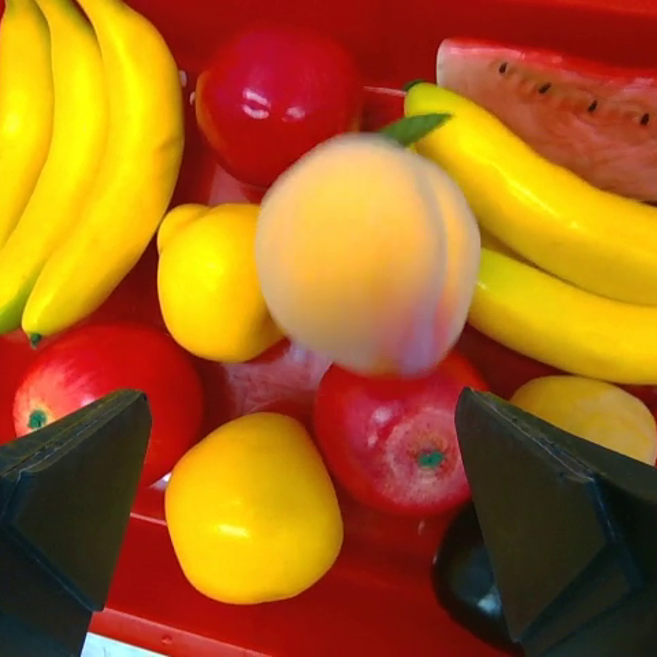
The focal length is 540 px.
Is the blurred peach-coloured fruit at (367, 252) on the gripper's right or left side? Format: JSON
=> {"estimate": "right"}
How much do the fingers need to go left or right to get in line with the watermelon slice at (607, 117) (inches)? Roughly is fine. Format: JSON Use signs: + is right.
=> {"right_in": 5}
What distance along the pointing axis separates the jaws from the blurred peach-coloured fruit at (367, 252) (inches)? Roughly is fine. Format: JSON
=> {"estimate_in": 2}
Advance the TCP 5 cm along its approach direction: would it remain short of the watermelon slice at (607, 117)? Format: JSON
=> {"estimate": true}
